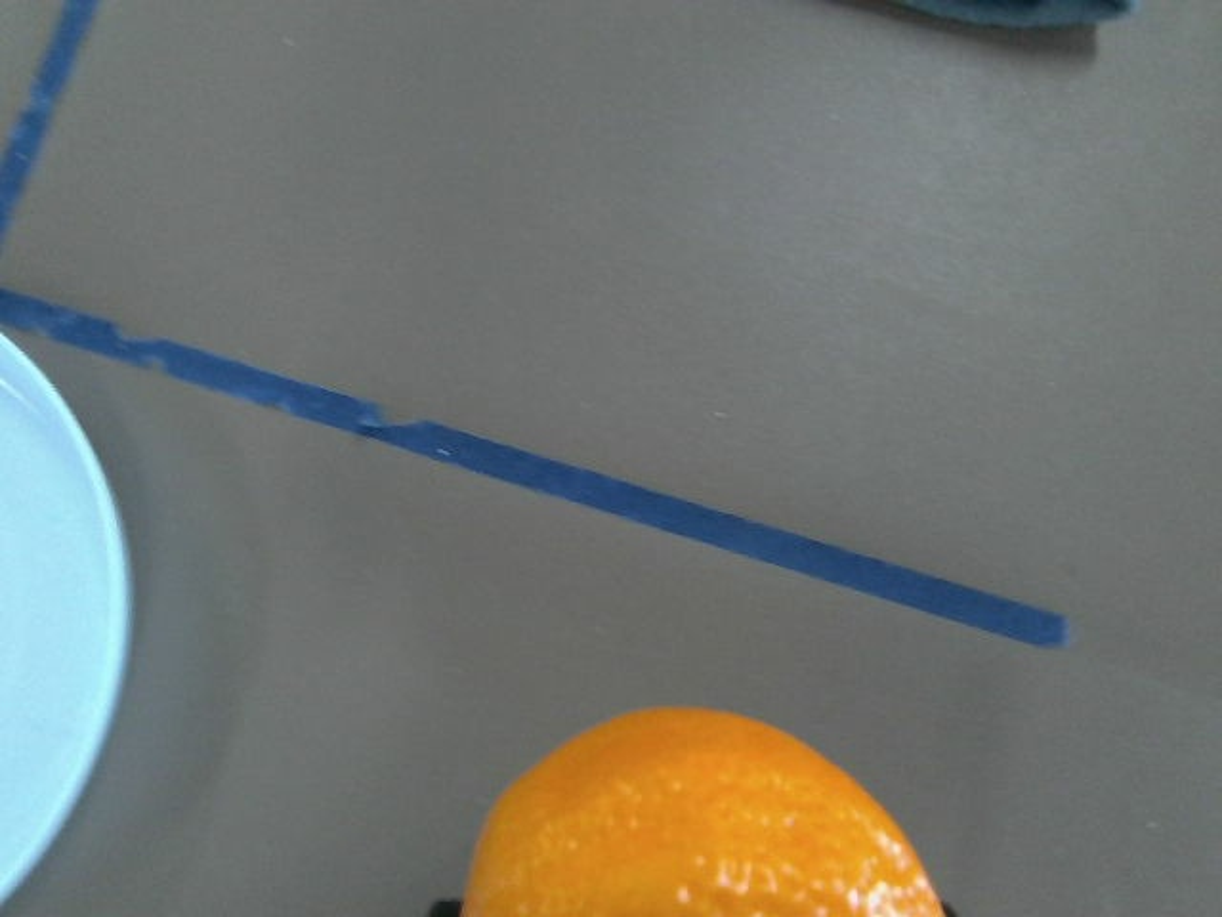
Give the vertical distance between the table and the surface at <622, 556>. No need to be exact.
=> ~0 cm
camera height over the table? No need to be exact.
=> ~24 cm
